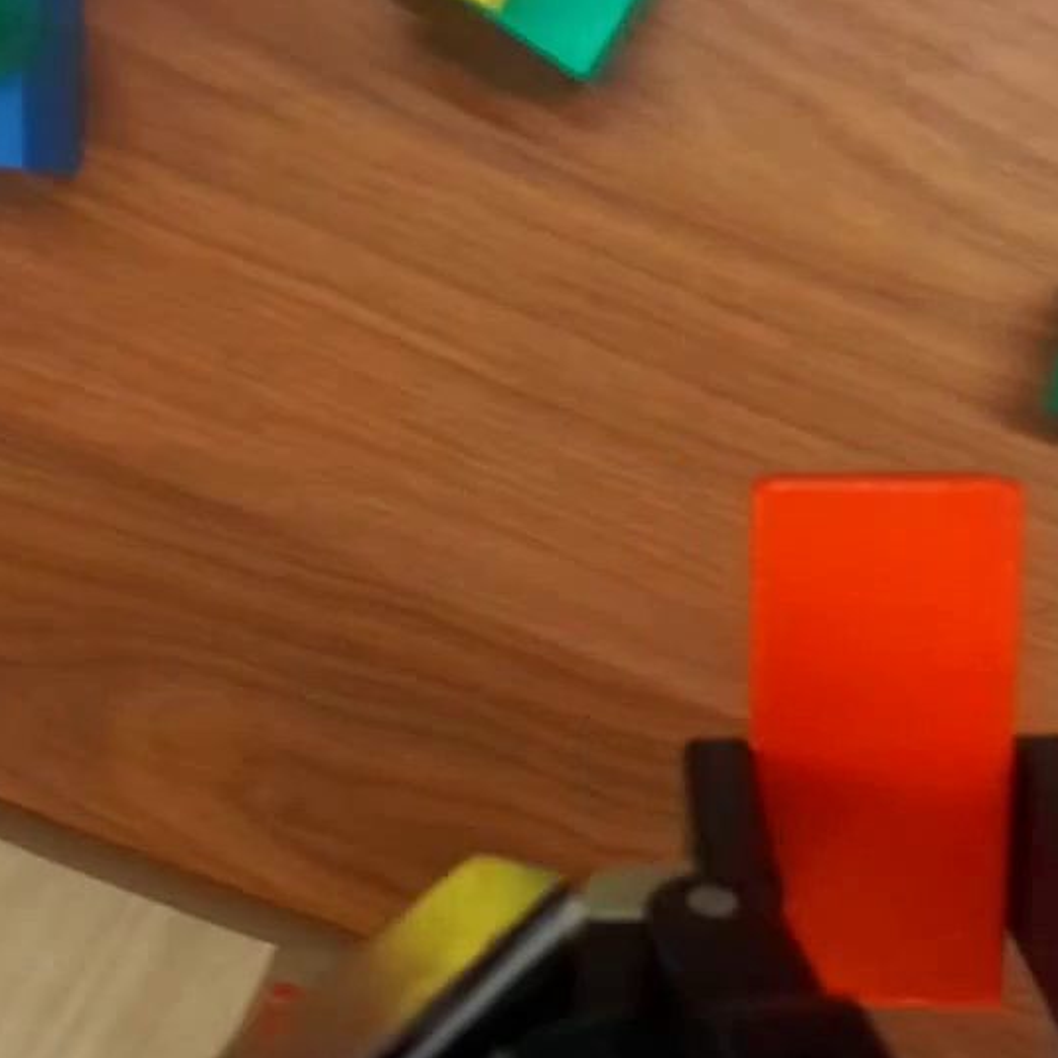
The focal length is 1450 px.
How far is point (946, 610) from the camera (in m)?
0.158
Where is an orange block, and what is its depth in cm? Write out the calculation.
Position in the image: (885, 652)
Endpoints: (882, 1007), (886, 476)
Size in the image = √((886 - 882)² + (1007 - 476)²) = 531 px
True size ≈ 6.0 cm
Depth = focal length · true size / size in the image = 1450 · 6.0 / 531 = 16.4 cm
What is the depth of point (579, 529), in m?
0.346
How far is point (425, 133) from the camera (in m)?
0.317
